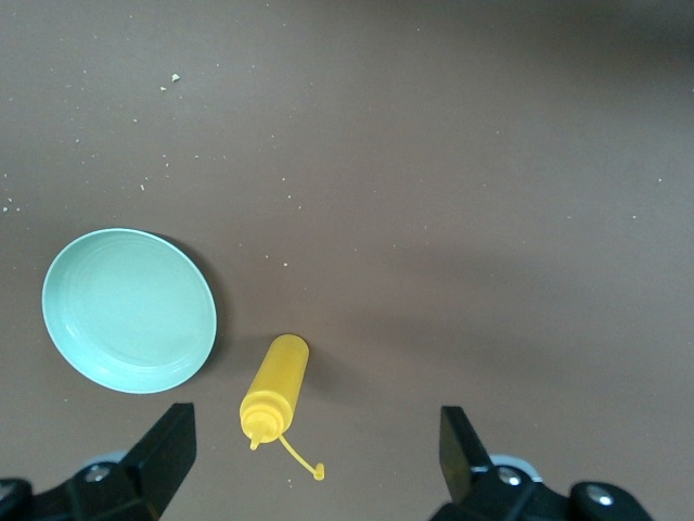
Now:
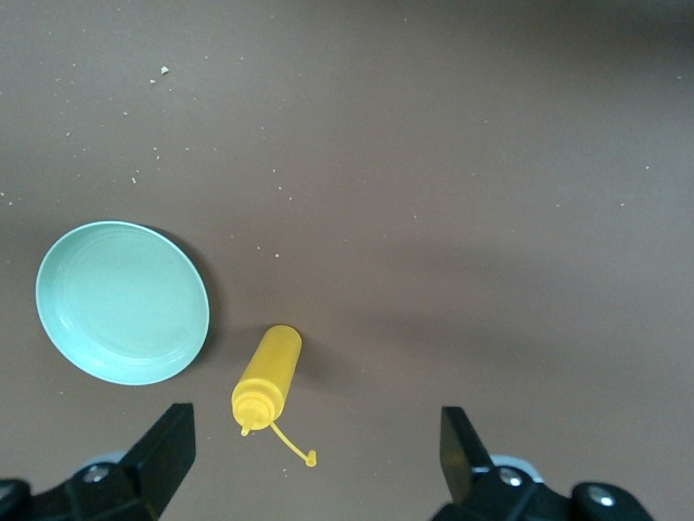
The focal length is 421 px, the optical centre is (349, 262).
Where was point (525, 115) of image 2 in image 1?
[537, 126]
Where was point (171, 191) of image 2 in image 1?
[180, 199]
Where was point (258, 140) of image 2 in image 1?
[268, 149]
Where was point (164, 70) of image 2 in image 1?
[175, 77]
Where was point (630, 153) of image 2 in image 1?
[643, 165]
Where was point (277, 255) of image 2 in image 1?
[285, 264]
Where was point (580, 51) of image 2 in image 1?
[594, 63]
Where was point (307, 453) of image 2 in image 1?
[315, 466]
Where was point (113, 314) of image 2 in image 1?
[119, 321]
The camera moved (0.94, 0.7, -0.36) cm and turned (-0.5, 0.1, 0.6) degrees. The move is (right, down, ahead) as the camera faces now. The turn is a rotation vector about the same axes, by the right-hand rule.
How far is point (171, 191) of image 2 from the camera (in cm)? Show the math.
In image 1: (180, 199)
Lens distortion: small
Without the rotation = (180, 199) rotated by (0.5, -0.1, -0.6) degrees = (178, 197)
Shift in x = 178 - 171 = 7 px, too small to triangulate
Depth by eye ≈ 46.4 cm
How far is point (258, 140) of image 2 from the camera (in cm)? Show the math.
In image 1: (268, 149)
Lens distortion: small
Without the rotation = (268, 149) rotated by (0.5, -0.1, -0.6) degrees = (266, 146)
Shift in x = 266 - 258 = 8 px, too small to triangulate
Depth by eye ≈ 44.7 cm
